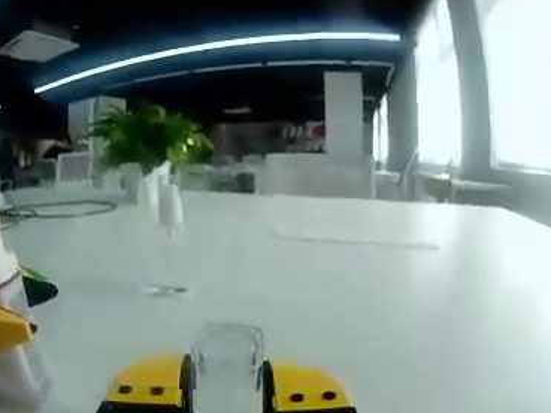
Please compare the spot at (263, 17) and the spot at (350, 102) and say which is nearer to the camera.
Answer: That's the spot at (263, 17).
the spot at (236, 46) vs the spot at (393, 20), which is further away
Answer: I'd go with the spot at (236, 46).
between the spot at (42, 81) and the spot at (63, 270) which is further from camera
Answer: The spot at (42, 81) lies farther out.
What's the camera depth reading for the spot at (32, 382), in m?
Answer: Estimated at 0.12 m.
